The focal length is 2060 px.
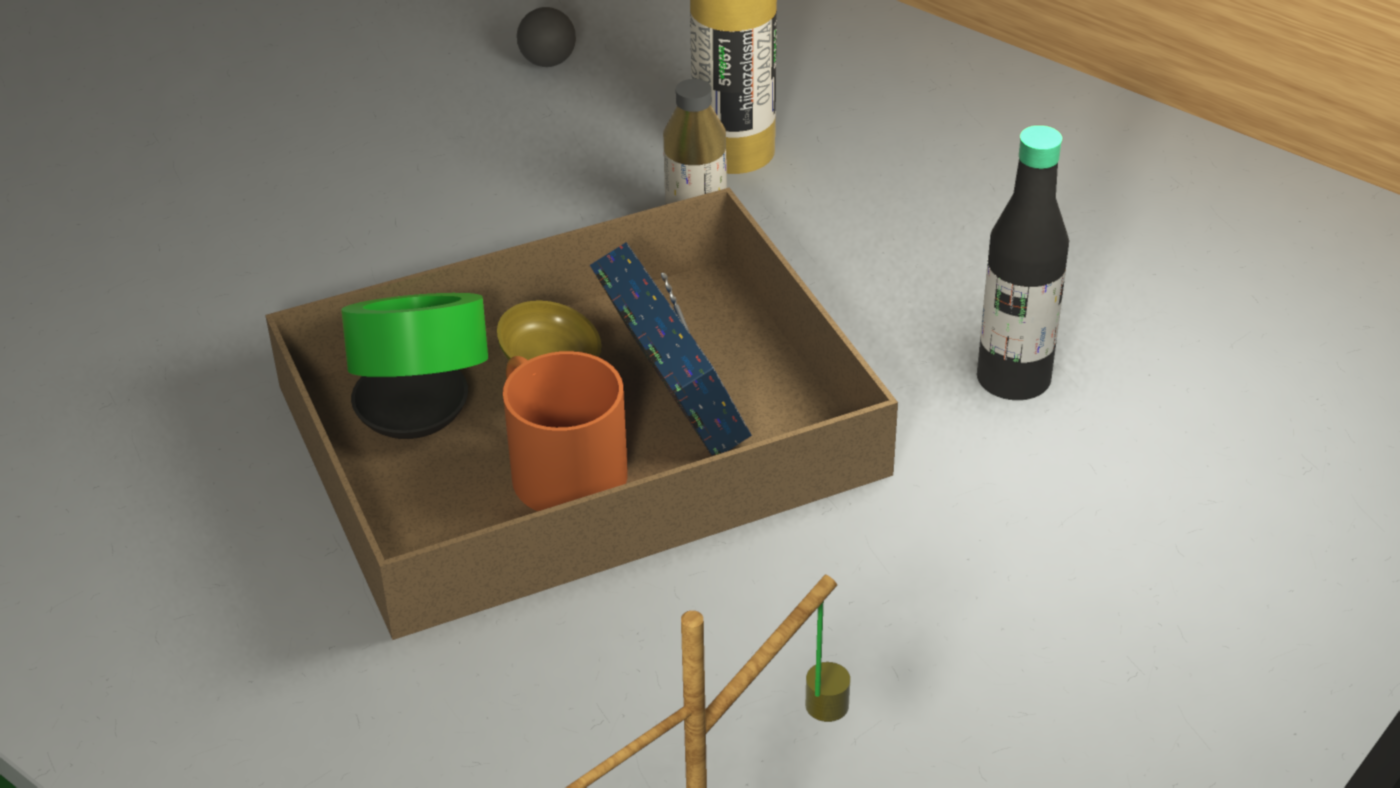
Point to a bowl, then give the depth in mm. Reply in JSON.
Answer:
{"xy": [409, 403], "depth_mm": 1638}

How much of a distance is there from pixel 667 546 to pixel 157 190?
65.7cm

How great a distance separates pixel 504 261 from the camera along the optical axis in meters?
1.677

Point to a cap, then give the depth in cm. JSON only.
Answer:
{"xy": [829, 693], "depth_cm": 119.1}

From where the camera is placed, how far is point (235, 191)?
186.9 cm

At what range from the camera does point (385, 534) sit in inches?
60.39

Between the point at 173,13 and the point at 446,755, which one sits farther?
the point at 173,13

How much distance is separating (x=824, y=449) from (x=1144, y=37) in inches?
25.05

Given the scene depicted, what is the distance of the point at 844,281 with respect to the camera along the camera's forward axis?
5.766ft

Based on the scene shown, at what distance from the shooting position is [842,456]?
1539 millimetres

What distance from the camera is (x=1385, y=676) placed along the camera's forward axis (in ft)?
4.661

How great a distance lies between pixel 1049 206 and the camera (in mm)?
1535

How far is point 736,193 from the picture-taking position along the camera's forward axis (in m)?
1.855

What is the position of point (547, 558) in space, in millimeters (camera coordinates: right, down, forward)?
(-109, 117, 1474)

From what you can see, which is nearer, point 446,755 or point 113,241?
point 446,755

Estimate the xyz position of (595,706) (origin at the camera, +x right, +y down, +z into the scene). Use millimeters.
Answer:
(-71, 214, 1411)

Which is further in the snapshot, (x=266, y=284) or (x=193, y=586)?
(x=266, y=284)

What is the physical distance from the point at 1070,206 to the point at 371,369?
65.6 cm

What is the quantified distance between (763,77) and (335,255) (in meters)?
0.406
